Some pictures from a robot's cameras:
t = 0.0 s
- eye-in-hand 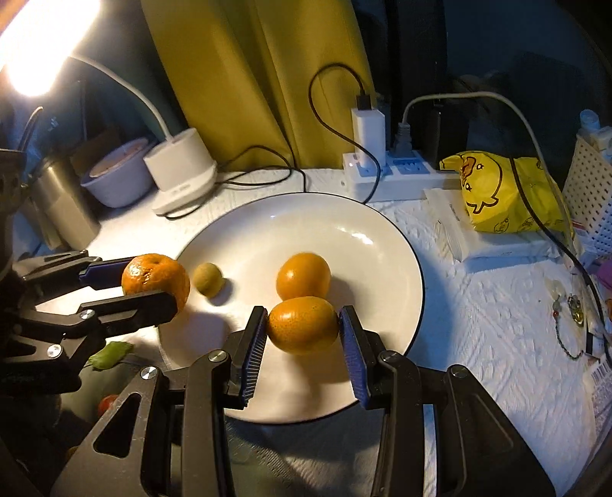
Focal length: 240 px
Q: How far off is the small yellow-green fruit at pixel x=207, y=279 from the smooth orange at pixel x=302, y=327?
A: It comes to 8.9 cm.
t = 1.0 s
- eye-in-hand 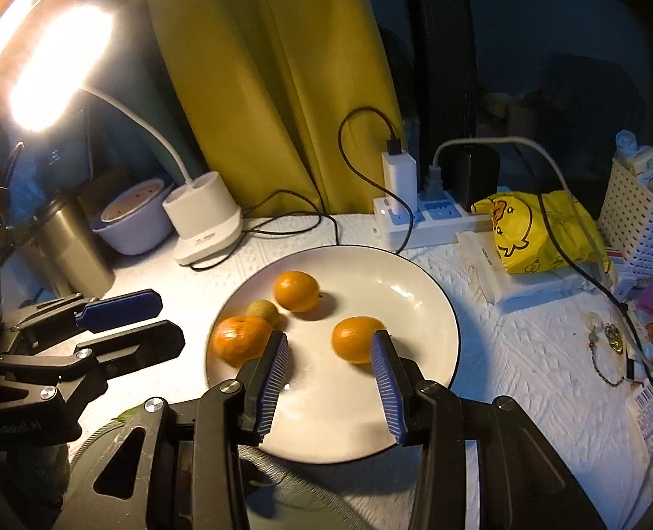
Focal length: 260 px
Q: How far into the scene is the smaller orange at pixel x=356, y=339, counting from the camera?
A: Somewhere near 15.8 cm.
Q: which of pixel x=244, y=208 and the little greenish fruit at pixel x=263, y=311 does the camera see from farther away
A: The more distant is pixel x=244, y=208.
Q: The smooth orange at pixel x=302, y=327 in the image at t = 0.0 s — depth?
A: That's 10.6 cm.
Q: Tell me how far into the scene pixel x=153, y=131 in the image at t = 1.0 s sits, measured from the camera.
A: 23.4 cm or so.
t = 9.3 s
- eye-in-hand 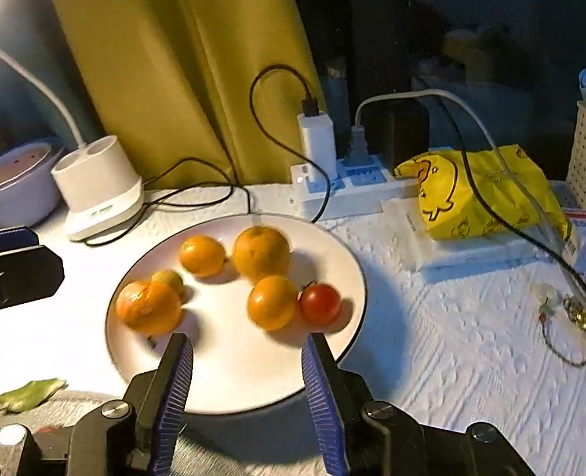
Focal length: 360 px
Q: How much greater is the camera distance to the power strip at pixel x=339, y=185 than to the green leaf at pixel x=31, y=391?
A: Approximately 13.6 cm.
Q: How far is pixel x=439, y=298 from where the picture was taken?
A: Maybe 24.5 cm.
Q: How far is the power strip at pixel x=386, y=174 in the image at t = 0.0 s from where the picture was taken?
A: About 21.7 cm.
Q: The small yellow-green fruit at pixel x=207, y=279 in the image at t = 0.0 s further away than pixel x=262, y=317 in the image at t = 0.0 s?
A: Yep
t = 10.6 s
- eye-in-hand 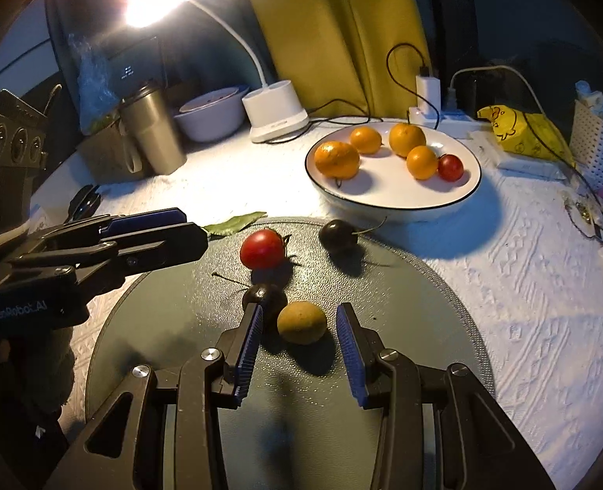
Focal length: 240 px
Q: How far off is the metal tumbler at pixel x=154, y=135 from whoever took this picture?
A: Its depth is about 30.6 cm.
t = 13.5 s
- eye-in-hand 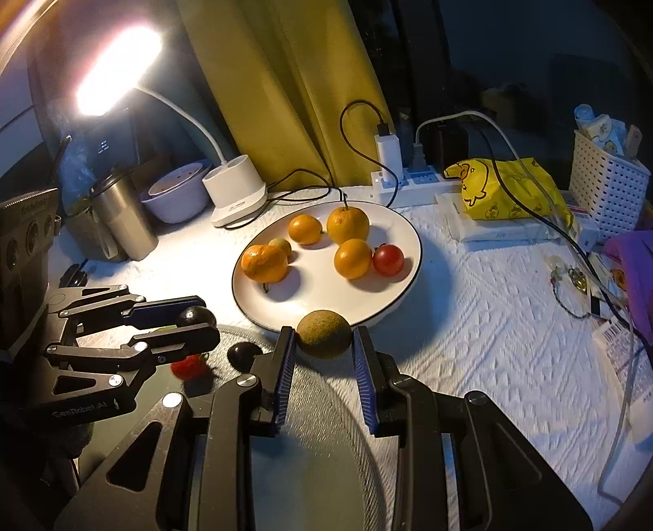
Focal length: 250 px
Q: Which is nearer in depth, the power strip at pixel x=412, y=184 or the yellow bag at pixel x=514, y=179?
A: The yellow bag is closer to the camera.
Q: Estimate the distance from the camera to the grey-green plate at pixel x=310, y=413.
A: 14.8 cm.
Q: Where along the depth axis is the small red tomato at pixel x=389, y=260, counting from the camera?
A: About 20.6 cm.
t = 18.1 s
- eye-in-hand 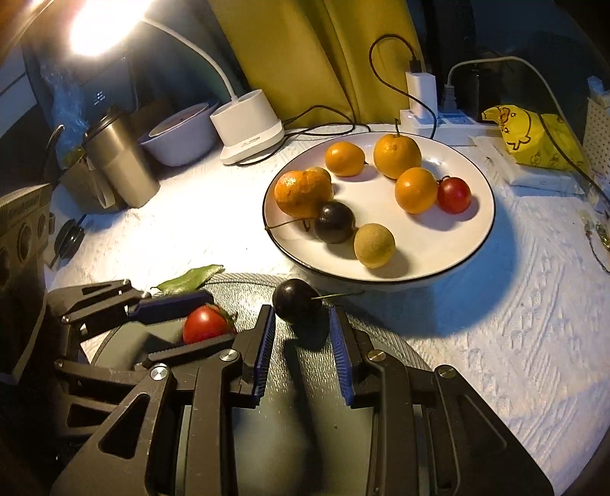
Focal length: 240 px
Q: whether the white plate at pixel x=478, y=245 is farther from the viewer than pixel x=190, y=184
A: Nope
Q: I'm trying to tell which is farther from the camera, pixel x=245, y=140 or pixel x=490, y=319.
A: pixel x=245, y=140
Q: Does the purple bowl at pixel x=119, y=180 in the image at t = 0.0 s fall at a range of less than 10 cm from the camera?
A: Nope
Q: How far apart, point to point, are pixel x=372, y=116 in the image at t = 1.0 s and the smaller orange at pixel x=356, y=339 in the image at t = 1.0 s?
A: Close to 21.1 cm.
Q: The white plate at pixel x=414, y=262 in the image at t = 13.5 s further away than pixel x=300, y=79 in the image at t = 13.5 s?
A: Nope
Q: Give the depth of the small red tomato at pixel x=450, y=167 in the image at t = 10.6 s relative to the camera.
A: I'd estimate 19.0 cm.
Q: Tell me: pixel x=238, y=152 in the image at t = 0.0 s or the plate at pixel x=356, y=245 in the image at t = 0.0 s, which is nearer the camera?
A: Pretty sure it's the plate at pixel x=356, y=245 in the image at t = 0.0 s.
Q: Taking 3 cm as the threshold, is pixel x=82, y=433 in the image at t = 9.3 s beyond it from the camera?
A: Yep
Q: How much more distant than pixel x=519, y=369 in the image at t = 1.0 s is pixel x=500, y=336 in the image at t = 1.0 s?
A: About 2.5 cm.
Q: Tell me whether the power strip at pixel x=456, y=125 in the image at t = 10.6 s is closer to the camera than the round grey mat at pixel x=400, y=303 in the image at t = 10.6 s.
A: Nope
